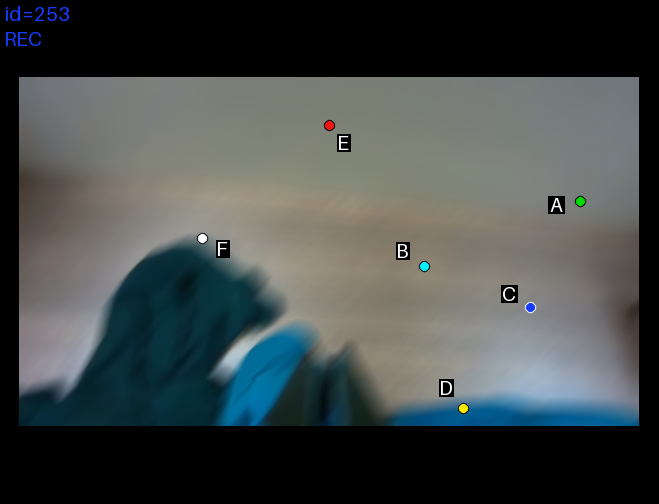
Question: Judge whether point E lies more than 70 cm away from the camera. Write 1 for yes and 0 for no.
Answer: 0

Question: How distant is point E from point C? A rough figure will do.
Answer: 46 cm

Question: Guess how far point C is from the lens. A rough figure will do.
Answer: 55 cm

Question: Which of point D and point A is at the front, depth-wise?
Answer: Point D

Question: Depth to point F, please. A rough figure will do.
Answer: 57 cm

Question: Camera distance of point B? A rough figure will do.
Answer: 57 cm

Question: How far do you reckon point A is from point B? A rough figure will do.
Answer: 34 cm

